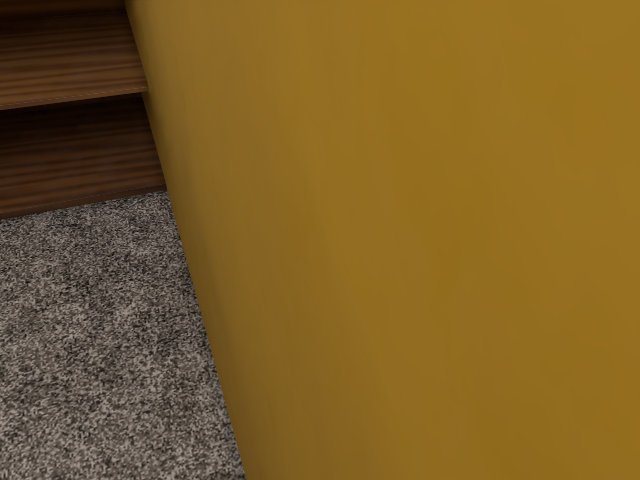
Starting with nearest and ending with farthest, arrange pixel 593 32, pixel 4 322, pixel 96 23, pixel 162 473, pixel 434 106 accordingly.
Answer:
pixel 593 32
pixel 434 106
pixel 162 473
pixel 4 322
pixel 96 23

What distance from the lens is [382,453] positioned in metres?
0.287

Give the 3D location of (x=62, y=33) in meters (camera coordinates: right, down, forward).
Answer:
(-0.818, -0.656, 1.771)

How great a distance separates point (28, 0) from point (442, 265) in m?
2.034

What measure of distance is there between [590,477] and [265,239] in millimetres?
345

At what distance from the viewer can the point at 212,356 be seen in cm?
143.7

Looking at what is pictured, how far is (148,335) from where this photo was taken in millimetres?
1466

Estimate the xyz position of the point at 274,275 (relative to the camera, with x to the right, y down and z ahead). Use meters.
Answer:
(-0.037, 0.029, 0.455)

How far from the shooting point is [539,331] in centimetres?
14.4

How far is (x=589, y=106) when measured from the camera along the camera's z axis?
0.371 feet

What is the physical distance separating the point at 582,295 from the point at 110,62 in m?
1.778

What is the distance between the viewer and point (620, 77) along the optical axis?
10.5cm

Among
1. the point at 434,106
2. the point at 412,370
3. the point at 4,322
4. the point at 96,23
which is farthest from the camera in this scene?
the point at 96,23

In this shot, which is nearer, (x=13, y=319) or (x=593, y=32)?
(x=593, y=32)

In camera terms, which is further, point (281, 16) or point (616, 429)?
point (281, 16)

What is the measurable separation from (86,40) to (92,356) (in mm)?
995

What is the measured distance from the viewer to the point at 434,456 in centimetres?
22.5

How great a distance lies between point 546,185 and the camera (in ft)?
0.426

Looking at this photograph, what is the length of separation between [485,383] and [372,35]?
12.4cm

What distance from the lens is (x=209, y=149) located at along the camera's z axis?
2.178 feet

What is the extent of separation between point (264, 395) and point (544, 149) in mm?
586

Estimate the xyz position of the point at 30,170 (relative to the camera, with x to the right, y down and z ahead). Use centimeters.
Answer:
(-95.1, -22.8, 183.0)

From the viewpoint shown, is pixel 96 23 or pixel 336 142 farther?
pixel 96 23
